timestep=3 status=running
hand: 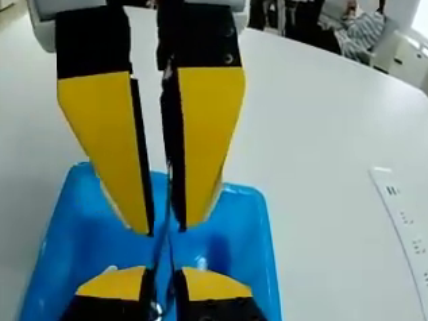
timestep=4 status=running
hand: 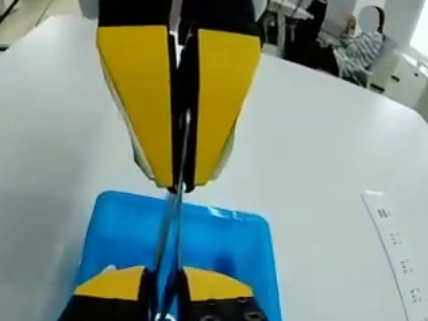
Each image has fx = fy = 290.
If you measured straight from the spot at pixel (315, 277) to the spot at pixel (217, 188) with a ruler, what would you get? Around 13.4 cm.
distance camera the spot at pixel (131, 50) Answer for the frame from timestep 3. Around 39.9 cm.
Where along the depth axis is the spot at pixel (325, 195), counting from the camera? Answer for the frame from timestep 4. Around 33.6 cm.
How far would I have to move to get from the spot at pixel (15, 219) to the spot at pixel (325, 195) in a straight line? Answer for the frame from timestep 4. Around 33.4 cm.
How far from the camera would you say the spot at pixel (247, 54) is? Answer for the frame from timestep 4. Around 8.3 cm.
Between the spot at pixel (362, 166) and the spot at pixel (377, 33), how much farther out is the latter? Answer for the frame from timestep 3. Around 141.6 cm.
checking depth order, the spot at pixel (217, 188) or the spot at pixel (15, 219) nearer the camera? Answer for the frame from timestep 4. The spot at pixel (15, 219).
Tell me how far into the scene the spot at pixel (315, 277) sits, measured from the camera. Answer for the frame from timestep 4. Around 24.3 cm.
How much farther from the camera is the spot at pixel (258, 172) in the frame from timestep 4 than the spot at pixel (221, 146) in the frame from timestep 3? 24.7 cm.
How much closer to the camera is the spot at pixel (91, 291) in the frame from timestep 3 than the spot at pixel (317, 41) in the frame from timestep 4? 199.2 cm.
